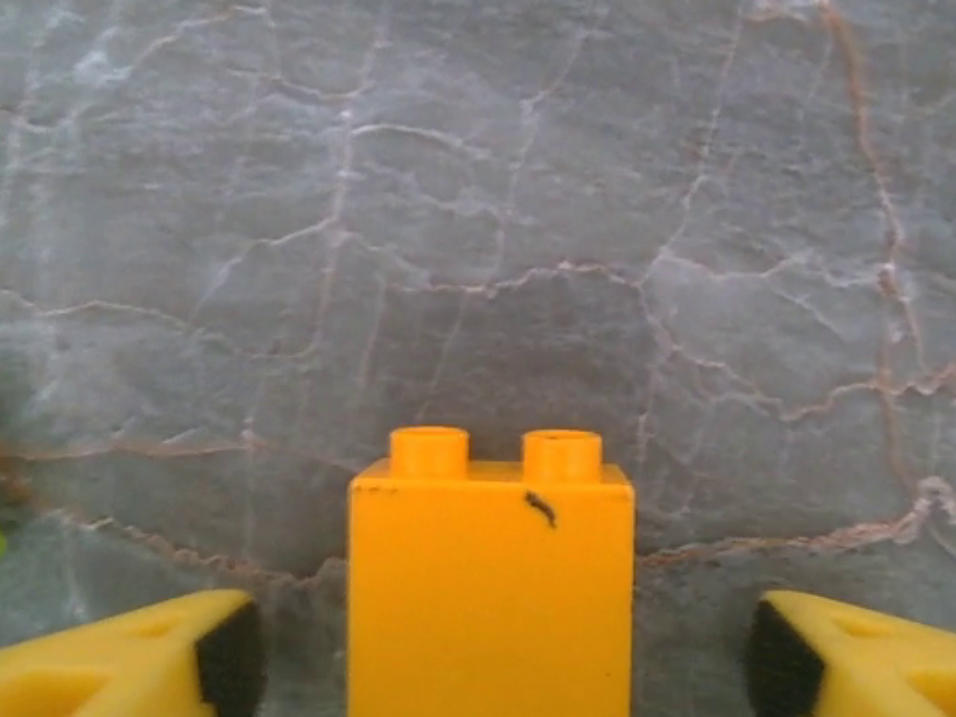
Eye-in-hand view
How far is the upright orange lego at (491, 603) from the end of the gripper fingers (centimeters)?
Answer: ~1.6 centimeters
